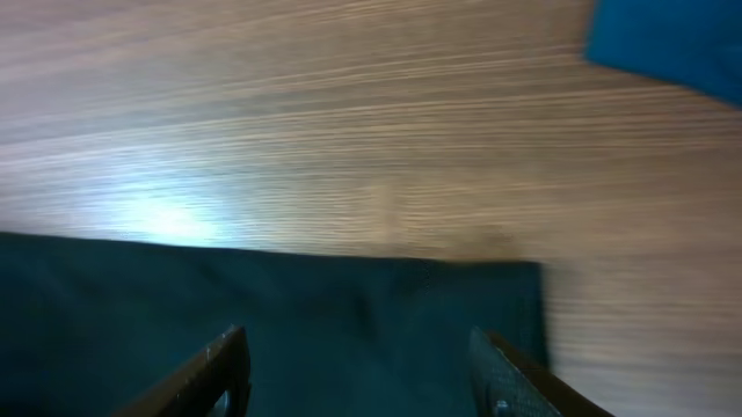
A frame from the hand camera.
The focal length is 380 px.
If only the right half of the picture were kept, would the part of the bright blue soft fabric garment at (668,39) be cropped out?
No.
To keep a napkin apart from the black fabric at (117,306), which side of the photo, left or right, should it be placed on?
Right.
